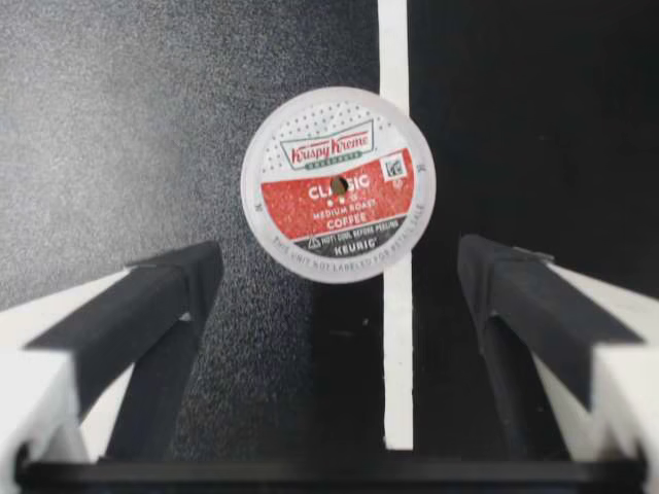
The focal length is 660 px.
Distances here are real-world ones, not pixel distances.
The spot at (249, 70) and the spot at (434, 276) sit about 87 millimetres from each other.
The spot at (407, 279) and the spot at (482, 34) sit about 80 millimetres from each other.
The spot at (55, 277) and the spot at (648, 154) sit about 190 millimetres from each other.
